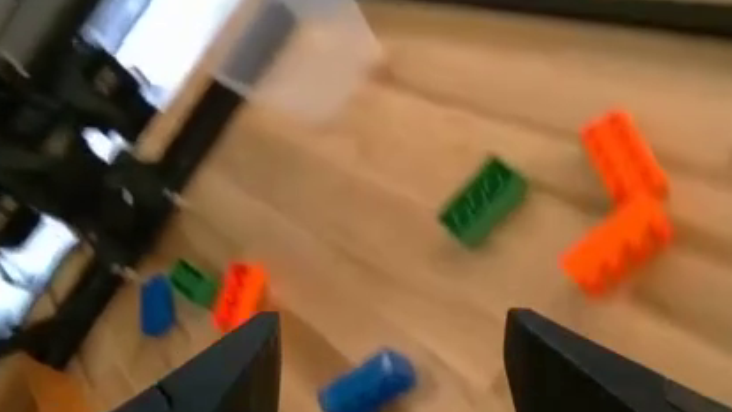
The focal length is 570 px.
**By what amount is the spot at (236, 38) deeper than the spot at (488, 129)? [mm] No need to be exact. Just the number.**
216

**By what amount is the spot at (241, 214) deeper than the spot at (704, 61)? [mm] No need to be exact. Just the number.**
217

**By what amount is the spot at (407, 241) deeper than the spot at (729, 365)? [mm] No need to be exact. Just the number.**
162

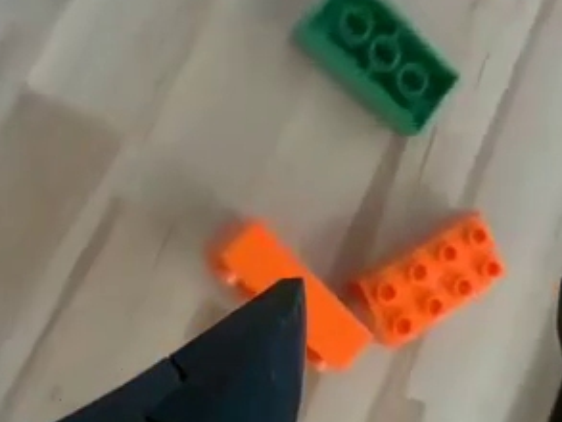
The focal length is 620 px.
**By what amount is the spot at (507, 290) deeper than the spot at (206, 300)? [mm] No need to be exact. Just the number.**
40

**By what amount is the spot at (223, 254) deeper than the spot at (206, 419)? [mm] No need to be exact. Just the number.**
158

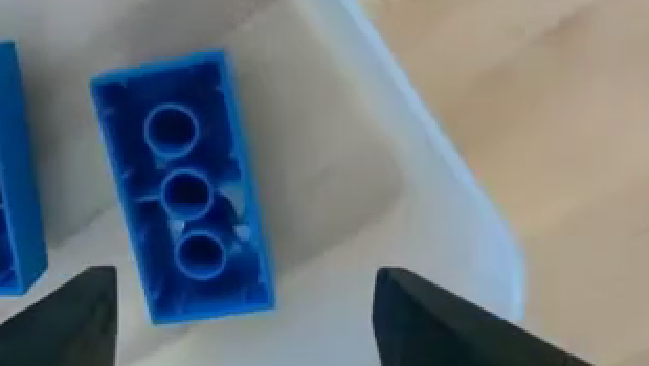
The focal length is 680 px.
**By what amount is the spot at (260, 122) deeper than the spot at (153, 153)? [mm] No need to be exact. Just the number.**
24

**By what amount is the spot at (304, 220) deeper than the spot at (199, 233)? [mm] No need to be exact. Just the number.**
29

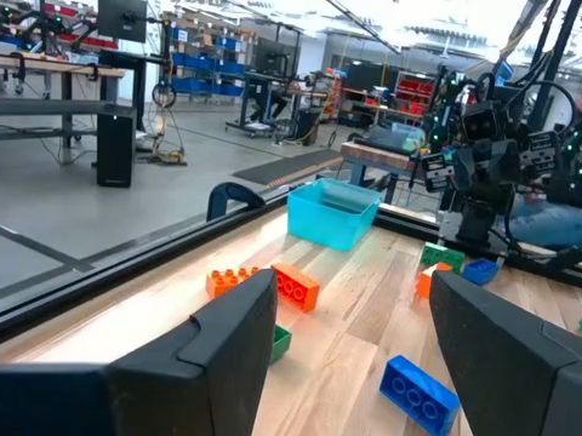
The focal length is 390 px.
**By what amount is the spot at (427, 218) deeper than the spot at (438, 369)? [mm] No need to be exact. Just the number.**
449

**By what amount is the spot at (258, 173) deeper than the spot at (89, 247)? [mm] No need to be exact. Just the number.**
2031

